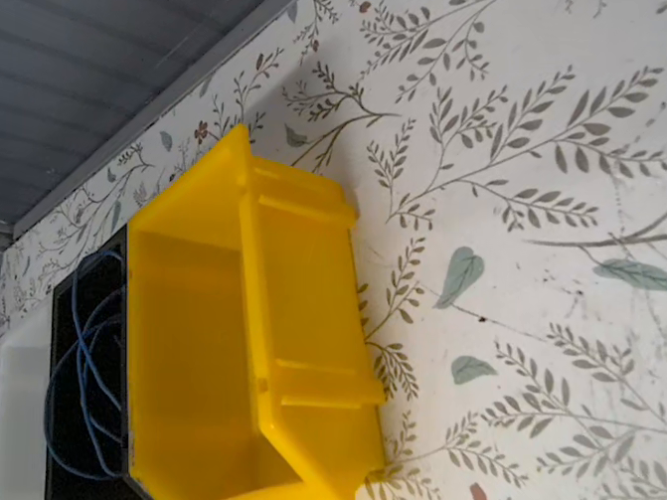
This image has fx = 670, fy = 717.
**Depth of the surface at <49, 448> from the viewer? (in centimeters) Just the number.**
44

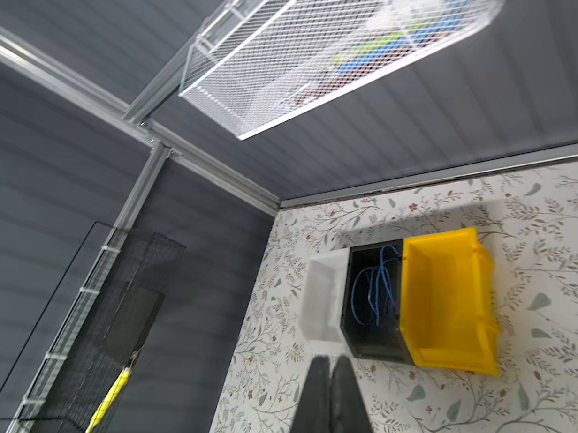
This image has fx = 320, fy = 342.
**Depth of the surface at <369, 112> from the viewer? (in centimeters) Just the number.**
55

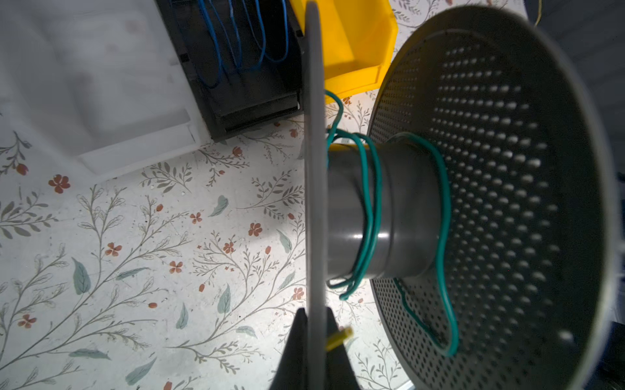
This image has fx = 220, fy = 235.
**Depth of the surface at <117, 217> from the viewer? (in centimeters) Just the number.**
23

